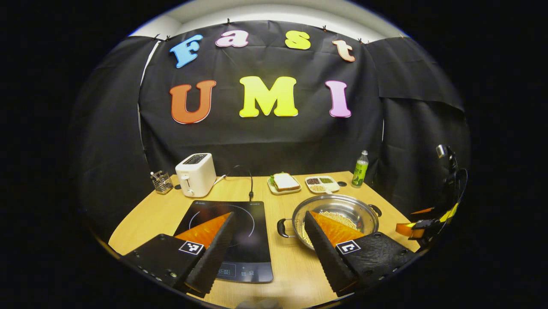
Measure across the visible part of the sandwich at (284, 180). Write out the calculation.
Real size ≈ 10.8 cm
Edges: (272, 182), (295, 180)
Size in the image = √((295 - 272)² + (182 - 180)²) = 23 px
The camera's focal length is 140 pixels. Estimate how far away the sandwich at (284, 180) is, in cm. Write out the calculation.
Distance from the camera = focal length × real size / size in the image = 140 × 10.8 / 23 = 65.7 cm
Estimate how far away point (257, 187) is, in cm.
64.4
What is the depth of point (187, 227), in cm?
29.3
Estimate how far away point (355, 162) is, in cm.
85.5
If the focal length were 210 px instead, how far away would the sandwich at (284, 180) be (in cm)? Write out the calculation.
Distance from the camera = focal length × real size / size in the image = 210 × 10.8 / 23 = 98.6 cm
